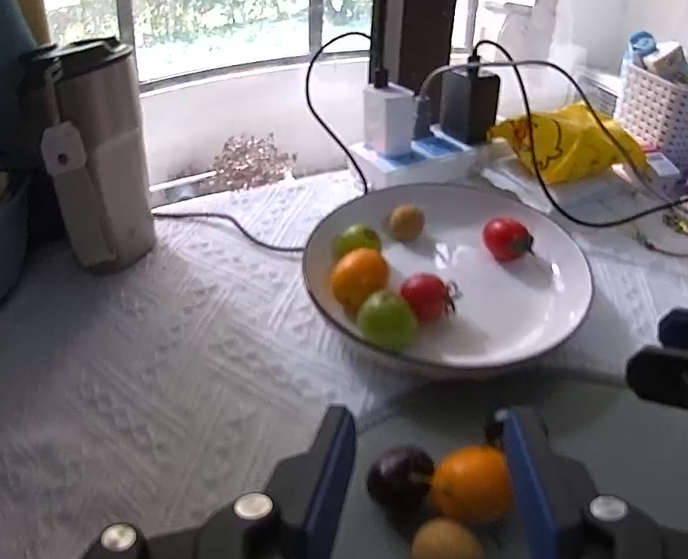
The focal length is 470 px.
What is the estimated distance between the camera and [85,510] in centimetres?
17.8

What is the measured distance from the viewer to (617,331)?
253 millimetres

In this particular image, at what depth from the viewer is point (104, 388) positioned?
23.6 centimetres

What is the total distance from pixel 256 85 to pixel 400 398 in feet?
5.439

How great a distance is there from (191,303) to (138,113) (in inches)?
5.45

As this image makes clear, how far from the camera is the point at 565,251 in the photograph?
0.922 ft

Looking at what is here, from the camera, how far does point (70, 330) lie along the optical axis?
10.72 inches

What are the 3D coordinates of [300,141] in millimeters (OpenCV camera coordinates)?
(-182, -544, 1780)

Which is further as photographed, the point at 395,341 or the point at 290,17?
the point at 290,17

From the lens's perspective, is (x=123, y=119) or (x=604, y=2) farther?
(x=604, y=2)

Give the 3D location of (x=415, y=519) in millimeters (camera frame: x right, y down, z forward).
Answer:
(27, 101, 175)

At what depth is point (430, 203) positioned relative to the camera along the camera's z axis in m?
0.336

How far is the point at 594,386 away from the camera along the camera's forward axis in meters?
0.221

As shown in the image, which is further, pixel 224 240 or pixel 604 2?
pixel 604 2

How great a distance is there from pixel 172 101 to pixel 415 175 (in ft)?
4.900

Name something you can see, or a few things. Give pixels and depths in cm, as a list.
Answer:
- dark plum (398, 476): 16.8 cm
- dark round tray (657, 498): 16.3 cm
- white basket (672, 114): 35.5 cm
- small brown fruit (406, 223): 31.6 cm
- yellow bag (561, 145): 34.3 cm
- steel tumbler (99, 149): 26.2 cm

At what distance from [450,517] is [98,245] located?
0.271 m

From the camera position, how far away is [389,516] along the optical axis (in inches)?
6.96
